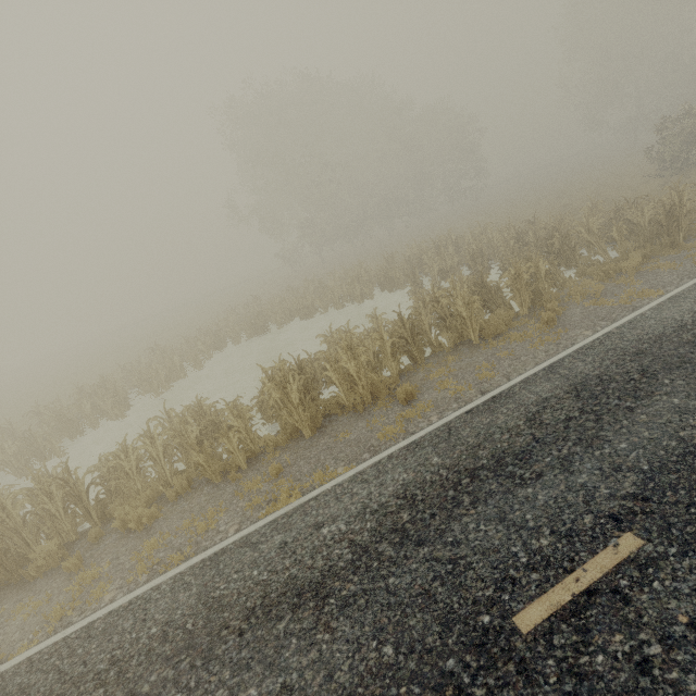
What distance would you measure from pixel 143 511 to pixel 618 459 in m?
9.24

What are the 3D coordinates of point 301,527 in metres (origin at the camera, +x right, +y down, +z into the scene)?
(-0.79, 3.09, 5.97)

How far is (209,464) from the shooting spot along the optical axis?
27.0ft

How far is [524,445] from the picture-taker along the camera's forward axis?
5.89 m

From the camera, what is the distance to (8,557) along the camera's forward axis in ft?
27.0

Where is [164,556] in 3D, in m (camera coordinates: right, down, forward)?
(-3.56, 4.05, 6.77)

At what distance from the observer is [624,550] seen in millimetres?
3947

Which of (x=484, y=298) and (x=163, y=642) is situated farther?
(x=484, y=298)

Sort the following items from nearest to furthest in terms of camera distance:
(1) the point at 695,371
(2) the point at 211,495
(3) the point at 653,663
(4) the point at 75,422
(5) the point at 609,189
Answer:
(3) the point at 653,663 → (1) the point at 695,371 → (2) the point at 211,495 → (4) the point at 75,422 → (5) the point at 609,189

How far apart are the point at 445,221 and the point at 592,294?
3021cm

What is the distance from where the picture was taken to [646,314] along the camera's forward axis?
27.4 feet

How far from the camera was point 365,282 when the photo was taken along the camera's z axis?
20859 mm

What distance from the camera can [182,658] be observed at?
15.1ft

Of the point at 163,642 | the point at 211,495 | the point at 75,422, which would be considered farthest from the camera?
the point at 75,422

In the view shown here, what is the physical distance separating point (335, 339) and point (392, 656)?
978cm

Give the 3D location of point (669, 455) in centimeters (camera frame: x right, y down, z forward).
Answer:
(444, 148, 481)

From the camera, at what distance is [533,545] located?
14.3 feet

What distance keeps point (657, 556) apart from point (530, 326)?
23.3 feet

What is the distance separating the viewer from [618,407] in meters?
5.92

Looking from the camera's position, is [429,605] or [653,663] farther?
[429,605]

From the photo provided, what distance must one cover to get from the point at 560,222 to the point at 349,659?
17007 millimetres
